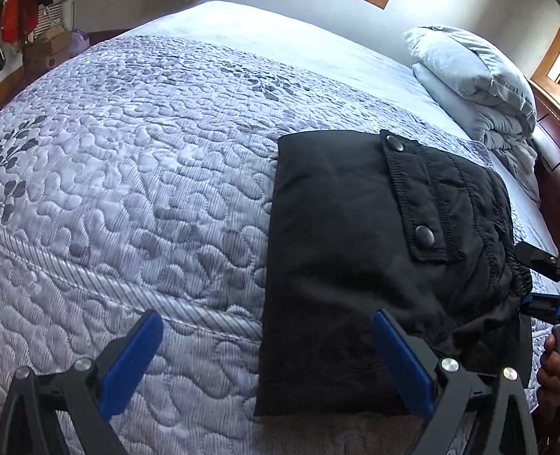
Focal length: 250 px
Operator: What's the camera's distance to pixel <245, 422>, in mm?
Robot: 126
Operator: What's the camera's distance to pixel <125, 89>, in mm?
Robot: 286
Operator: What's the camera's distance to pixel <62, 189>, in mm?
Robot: 164
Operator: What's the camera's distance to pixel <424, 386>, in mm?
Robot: 61
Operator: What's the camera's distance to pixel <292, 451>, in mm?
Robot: 120
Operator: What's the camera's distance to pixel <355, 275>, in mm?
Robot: 152
